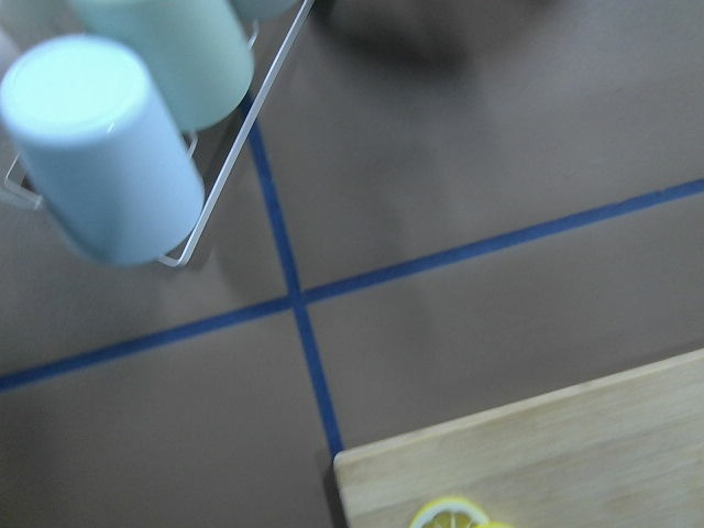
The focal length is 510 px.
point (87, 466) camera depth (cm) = 34.8
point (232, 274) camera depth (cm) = 36.1
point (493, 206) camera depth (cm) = 36.6
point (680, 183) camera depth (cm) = 36.8
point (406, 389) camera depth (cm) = 35.5
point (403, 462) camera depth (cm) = 33.6
